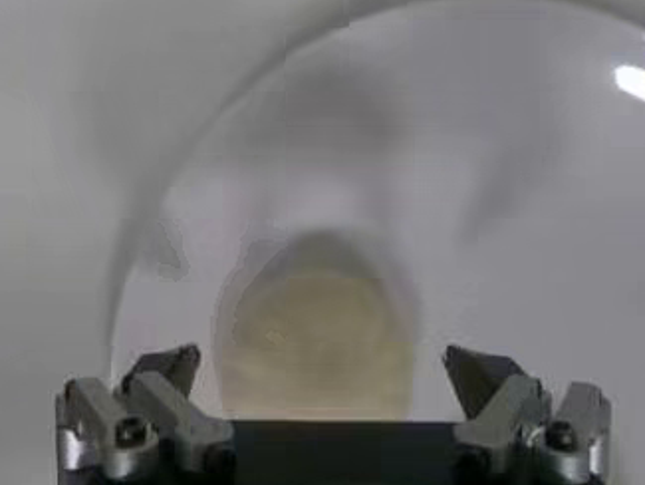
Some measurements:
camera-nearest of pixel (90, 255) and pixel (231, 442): pixel (231, 442)
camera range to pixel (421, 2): 26.5 cm
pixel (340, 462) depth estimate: 15.3 cm
